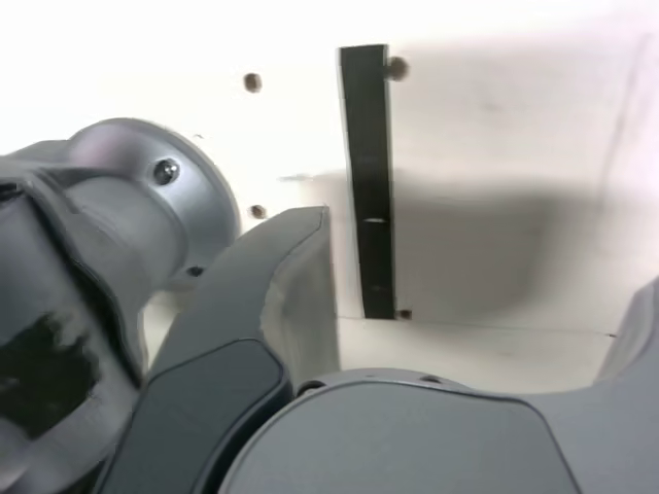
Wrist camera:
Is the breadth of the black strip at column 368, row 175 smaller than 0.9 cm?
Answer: no
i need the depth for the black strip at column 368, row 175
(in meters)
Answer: 0.193 m
